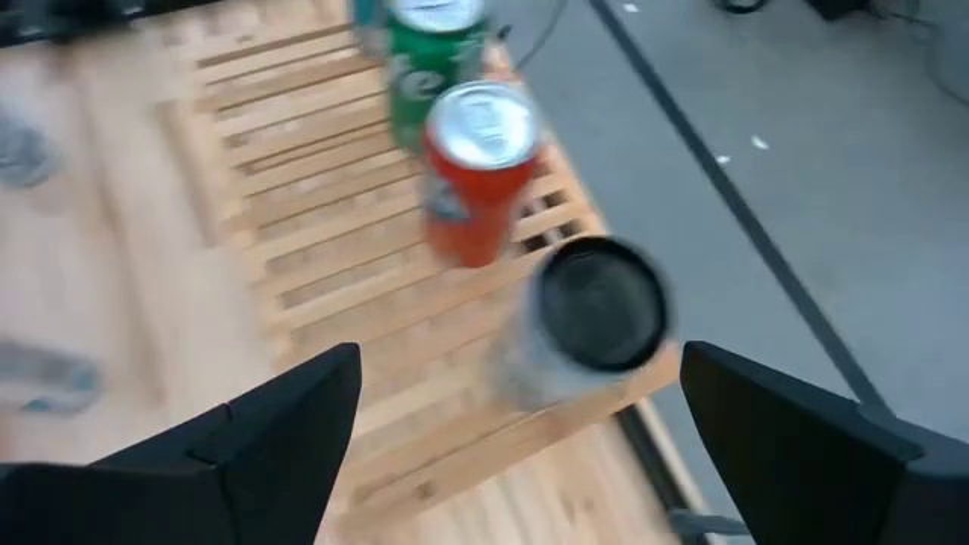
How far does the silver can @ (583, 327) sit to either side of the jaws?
Right by 1.1 inches
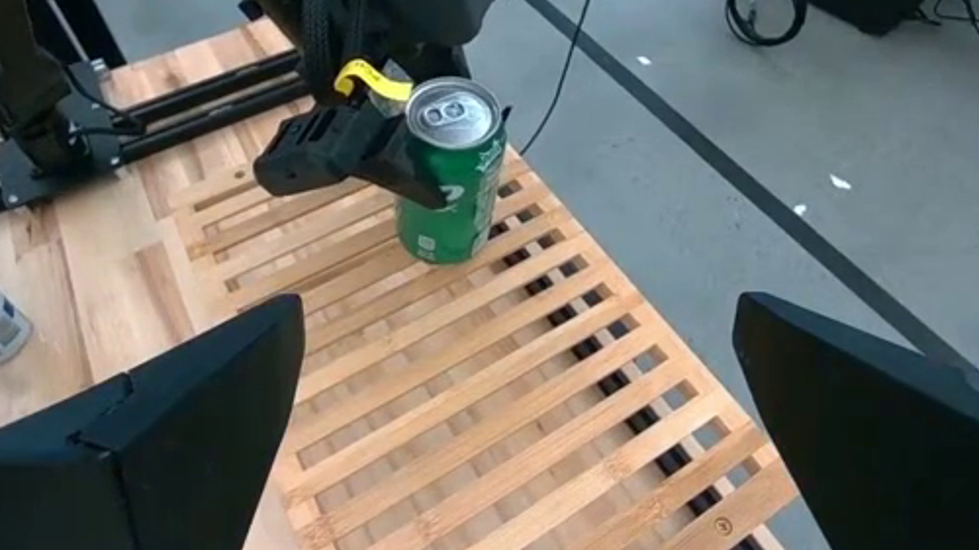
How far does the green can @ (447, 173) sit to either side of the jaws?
Left by 0.9 inches
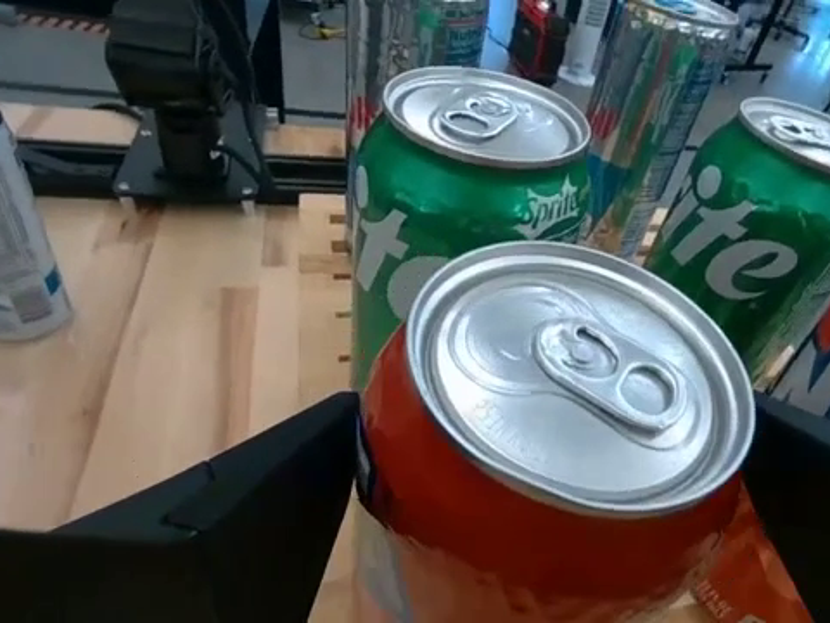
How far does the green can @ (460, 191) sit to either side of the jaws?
Left by 0.8 inches
